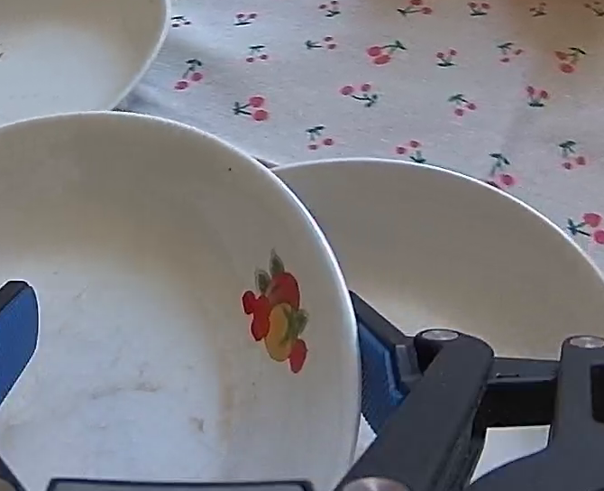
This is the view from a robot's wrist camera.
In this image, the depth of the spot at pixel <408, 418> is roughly 0.080m.
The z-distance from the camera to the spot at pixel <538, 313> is 0.175m.
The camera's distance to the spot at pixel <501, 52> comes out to 0.286m.
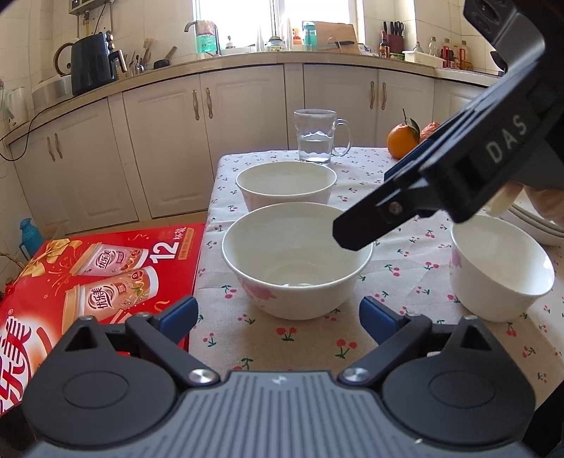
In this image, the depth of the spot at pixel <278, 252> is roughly 0.226m.
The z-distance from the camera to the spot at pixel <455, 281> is 0.175m.
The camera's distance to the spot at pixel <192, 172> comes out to 1.181m.
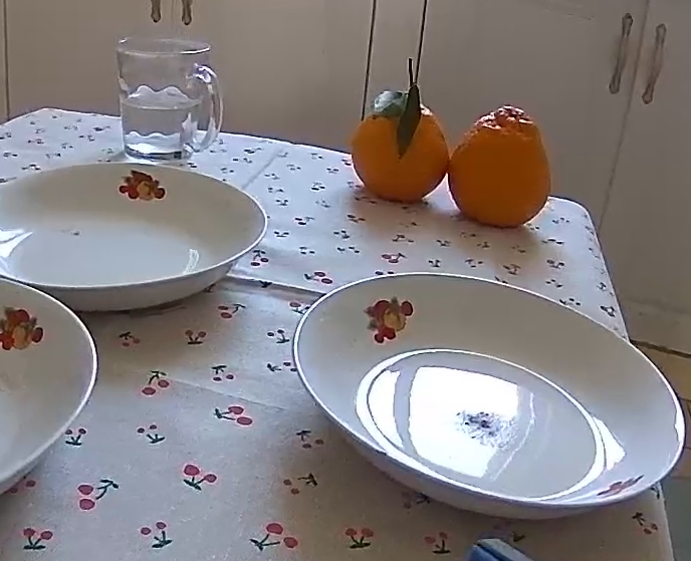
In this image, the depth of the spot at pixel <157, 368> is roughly 0.344m.
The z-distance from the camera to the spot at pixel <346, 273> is 0.464m.
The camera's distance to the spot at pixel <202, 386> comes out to 0.335m.
